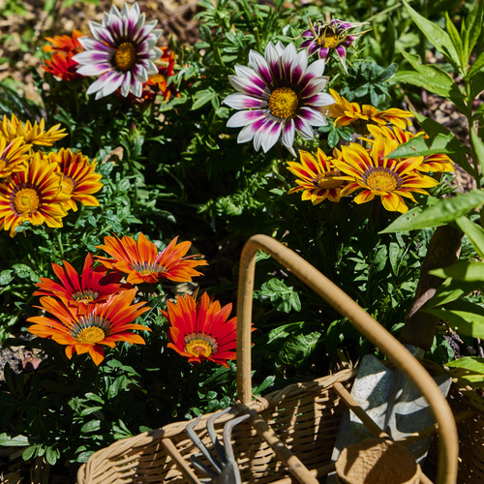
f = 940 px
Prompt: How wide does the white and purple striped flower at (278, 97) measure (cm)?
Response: 8.5 centimeters

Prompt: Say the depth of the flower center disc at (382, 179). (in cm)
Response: The camera is 65.7 centimeters from the flower center disc at (382, 179).

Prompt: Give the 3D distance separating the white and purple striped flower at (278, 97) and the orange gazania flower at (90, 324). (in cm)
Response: About 23.9 centimeters, straight-line.

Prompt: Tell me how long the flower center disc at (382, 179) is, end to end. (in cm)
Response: That's around 2.5 centimeters.

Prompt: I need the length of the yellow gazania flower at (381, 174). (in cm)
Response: 7.1 centimeters end to end.

